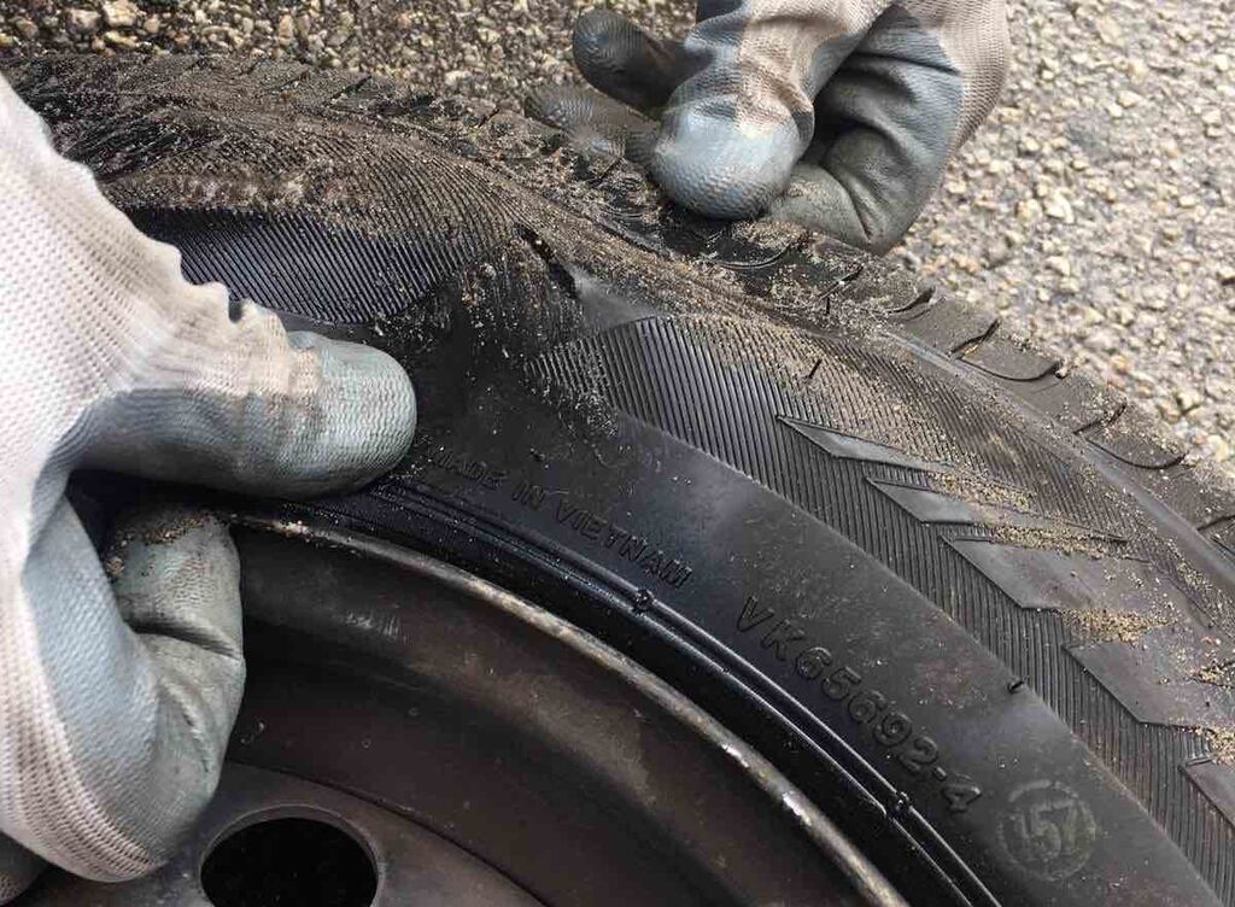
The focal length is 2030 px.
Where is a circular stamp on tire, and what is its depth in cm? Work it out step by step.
Pixel: (1047, 829)
Opposite edges: (1020, 788), (1075, 871)
Apparent size = sqrt((1075 - 1020)^2 + (871 - 788)^2) = 100 px
True size: about 1.7 cm
Distance from the camera = focal length * true size / apparent size = 2030 * 1.7 / 100 = 34.5 cm
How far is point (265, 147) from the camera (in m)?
0.402
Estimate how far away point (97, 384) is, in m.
0.310
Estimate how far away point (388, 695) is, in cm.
37.1
